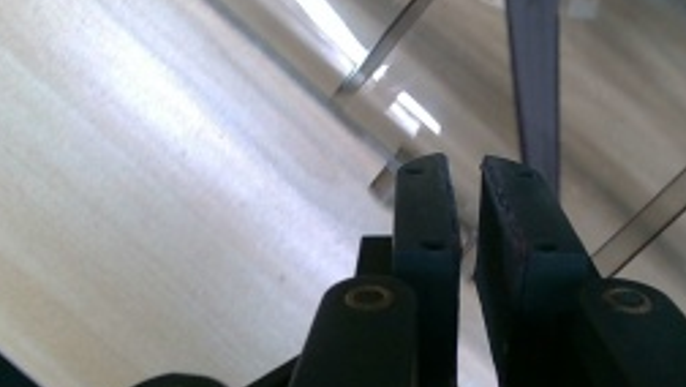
Operator: Give me the range from the camera to point [137, 107]. Use a full sentence.
Robot: Looking through the camera, point [137, 107] is about 21.8 cm away.
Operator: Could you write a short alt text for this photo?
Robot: Two dark gripper fingers reach over a pale, wood-grained surface beside a shiny, clear-looking object with strips across it.
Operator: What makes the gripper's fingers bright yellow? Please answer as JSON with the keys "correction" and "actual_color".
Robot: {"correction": "The gripper's fingers are not bright yellow.", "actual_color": "black or very dark"}
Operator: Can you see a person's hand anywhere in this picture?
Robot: No, there is no hand visible in the picture.
